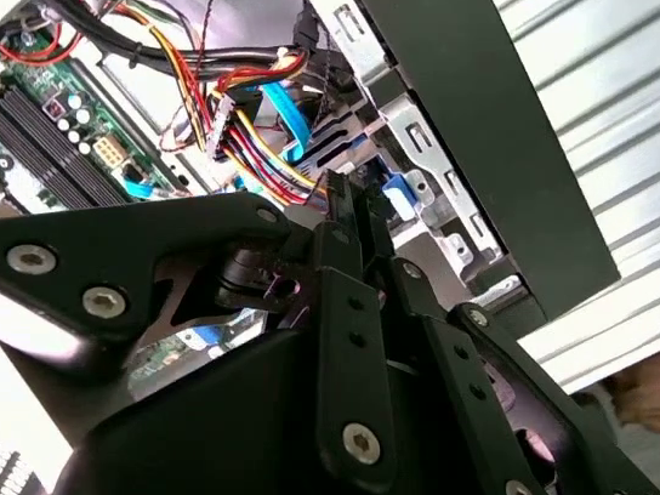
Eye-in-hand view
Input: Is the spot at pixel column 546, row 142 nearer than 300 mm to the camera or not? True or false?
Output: true
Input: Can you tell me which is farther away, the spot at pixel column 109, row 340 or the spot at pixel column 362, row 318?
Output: The farther one is the spot at pixel column 362, row 318.
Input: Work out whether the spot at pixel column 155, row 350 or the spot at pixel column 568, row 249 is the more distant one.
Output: The spot at pixel column 155, row 350, it's more distant.
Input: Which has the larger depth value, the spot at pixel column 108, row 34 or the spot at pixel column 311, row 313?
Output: I'd go with the spot at pixel column 108, row 34.
